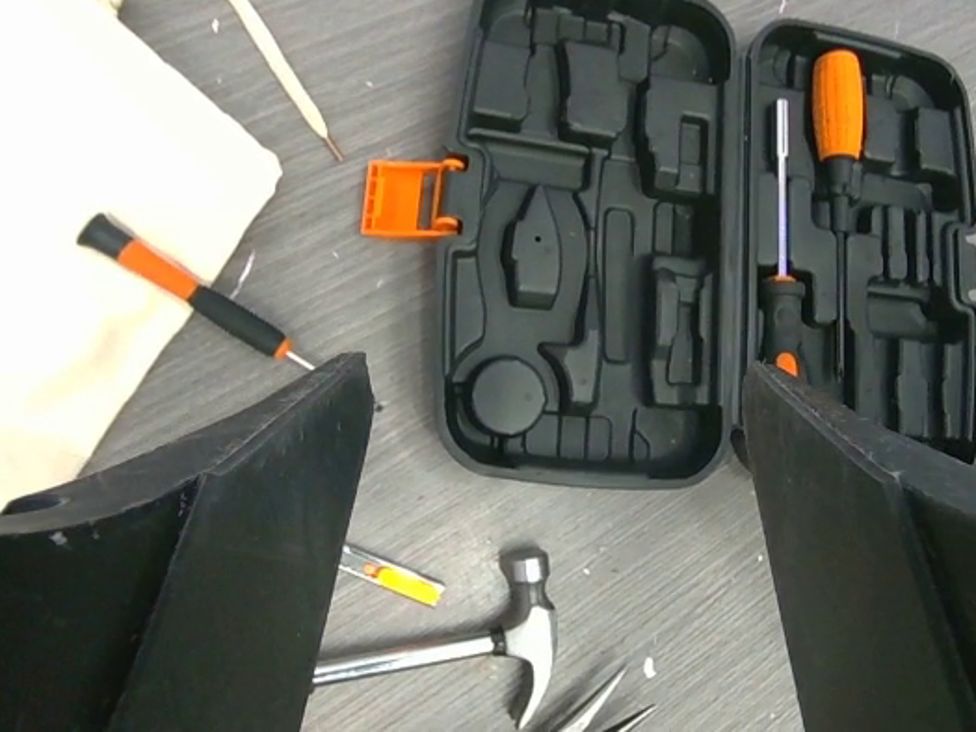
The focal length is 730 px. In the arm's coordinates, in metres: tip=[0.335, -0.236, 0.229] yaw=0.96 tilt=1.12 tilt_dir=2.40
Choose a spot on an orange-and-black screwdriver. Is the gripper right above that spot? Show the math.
Orange-and-black screwdriver: at (101, 235)
Spot straight below the gripper: (447, 411)
Gap right in the picture ~ -0.146 m
Gap up in the picture ~ 0.067 m
Picture right, in the arm's axes = (cos(yaw), sin(yaw)) = (cos(0.96), sin(0.96)) = (0.574, 0.819)
Picture up, in the arm's axes = (-sin(yaw), cos(yaw)) = (-0.819, 0.574)
Move = gap right * picture right + gap up * picture up = -0.146 * (0.574, 0.819) + 0.067 * (-0.819, 0.574) = (-0.139, -0.081) m
Goal = tip + move = (0.335, -0.236) + (-0.139, -0.081) = (0.196, -0.317) m
Length of the move = sqrt((-0.139)**2 + (-0.081)**2) = 0.161 m
Lined up (within 0.02 m)? 0.161 >= 0.02, so no
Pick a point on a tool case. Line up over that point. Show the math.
Tool case: at (595, 201)
Spot straight below the gripper: (447, 411)
Gap right in the picture ~ 0.072 m
Gap up in the picture ~ 0.109 m
Picture right, in the arm's axes = (cos(yaw), sin(yaw)) = (cos(0.96), sin(0.96)) = (0.574, 0.819)
Picture up, in the arm's axes = (-sin(yaw), cos(yaw)) = (-0.819, 0.574)
Move = gap right * picture right + gap up * picture up = 0.072 * (0.574, 0.819) + 0.109 * (-0.819, 0.574) = (-0.048, 0.122) m
Goal = tip + move = (0.335, -0.236) + (-0.048, 0.122) = (0.287, -0.114) m
Length of the move = sqrt((-0.048)**2 + 0.122**2) = 0.131 m
Lined up already (within 0.02 m)? 0.131 >= 0.02, so no
